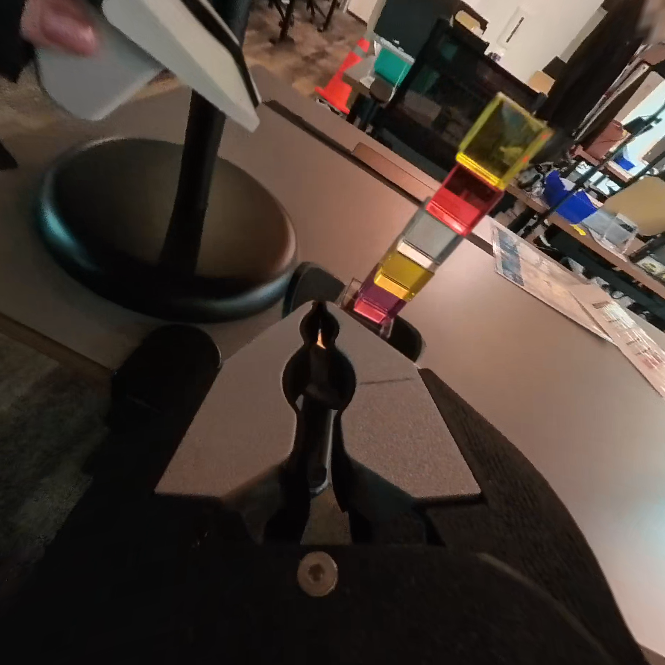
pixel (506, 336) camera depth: 53.5 cm
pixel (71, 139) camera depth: 36.0 cm
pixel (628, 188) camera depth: 174.2 cm
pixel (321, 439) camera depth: 22.1 cm
